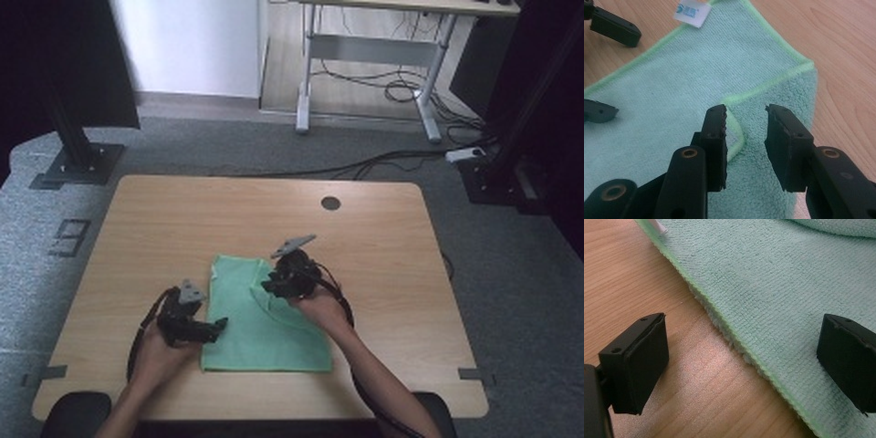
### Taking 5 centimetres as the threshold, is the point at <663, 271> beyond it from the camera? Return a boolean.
True

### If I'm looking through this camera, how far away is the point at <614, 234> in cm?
~13.9 centimetres.

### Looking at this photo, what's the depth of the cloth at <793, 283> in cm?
~10.8 centimetres.

